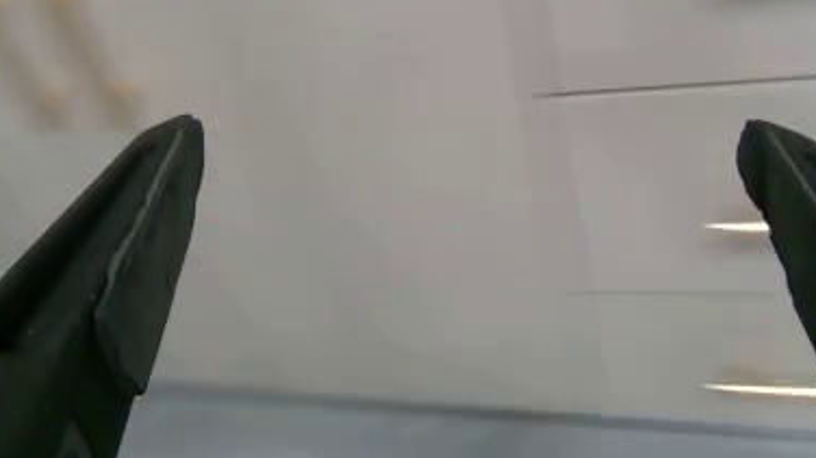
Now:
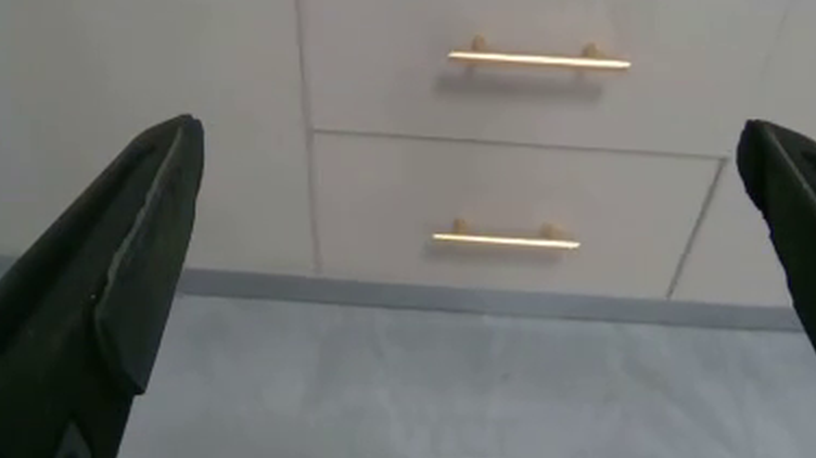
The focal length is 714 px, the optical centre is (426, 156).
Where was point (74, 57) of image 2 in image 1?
[349, 245]
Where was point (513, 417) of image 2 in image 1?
out of view
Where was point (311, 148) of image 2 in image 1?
[576, 307]
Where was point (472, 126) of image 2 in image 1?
[751, 281]
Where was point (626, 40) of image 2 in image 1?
out of view
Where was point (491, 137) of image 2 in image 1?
[775, 290]
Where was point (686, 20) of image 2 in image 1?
out of view
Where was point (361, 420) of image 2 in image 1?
out of view
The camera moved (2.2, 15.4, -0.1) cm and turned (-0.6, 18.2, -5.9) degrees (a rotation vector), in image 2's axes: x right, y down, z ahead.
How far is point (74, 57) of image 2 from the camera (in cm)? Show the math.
Match in image 1: (349, 245)
Lens distortion: small
With the camera's turn undone = (349, 245) rotated by (0.6, -18.2, 5.9) degrees = (94, 224)
Parallax in y = 224 - 57 = 167 px
Pixels from centre = 224 - 156 = 68 px
Depth = (focal length · move down - pixels from centre · move ahead) / parallax = (714 · 15.4 - 68 · (-0.1)) / 167 = (10995.6 - (-6.8)) / 167 = 11002.4 / 167 = 65.9 cm
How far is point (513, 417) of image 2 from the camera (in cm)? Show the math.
Match in image 1: out of view, so can't triangulate
Estimated depth ≈ 76.4 cm
